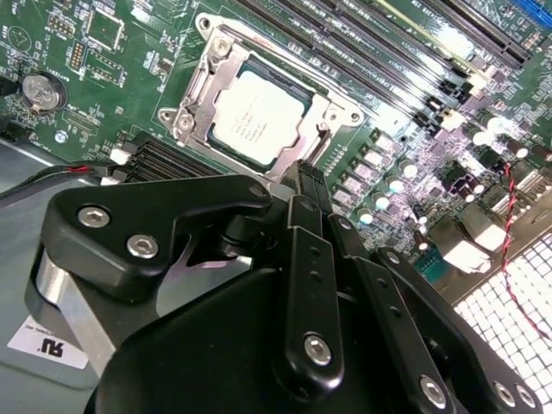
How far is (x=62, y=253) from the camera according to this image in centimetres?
6.9

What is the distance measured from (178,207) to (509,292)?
0.560ft

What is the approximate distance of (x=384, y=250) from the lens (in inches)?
4.90

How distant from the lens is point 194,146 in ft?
0.680

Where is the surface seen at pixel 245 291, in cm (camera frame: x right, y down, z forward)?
(-0.7, 2.0, 7.9)

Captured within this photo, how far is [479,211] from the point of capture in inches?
8.17

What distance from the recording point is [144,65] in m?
0.186

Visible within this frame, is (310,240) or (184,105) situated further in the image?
(184,105)

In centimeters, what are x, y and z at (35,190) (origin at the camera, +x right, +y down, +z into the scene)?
(-11.8, -0.7, 16.7)

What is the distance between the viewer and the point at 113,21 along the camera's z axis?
0.176 m

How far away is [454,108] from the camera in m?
0.174

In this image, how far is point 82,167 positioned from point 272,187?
0.416 ft

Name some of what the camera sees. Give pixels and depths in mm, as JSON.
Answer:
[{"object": "metal cover", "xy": [332, 116], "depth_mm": 189}, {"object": "chip", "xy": [260, 116], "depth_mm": 189}, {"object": "motherboard", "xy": [130, 52], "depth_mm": 183}]

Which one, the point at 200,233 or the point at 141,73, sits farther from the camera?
the point at 141,73

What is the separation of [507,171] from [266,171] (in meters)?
0.134

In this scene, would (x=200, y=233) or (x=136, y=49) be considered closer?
(x=200, y=233)

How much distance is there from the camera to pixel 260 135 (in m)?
0.194

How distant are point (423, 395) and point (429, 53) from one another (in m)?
0.166
